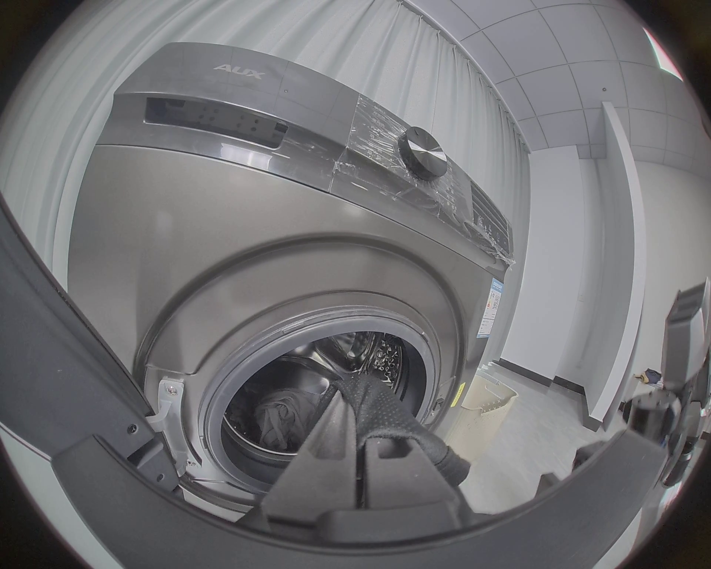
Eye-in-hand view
I'd like the distance from the camera to the spot at pixel (441,303). Answer in a sentence. Its depth is about 0.245 m.
How much distance separates the camera from the spot at pixel (388,279)? Tell me briefly. Somewhere near 0.200 m.
how far is the spot at pixel (388,279) from the spot at pixel (345,266) in real life
Tell me briefly. About 0.052 m.
Tell me the distance between the camera and the spot at pixel (233,332). Tell me briefly. Somewhere near 0.140 m.
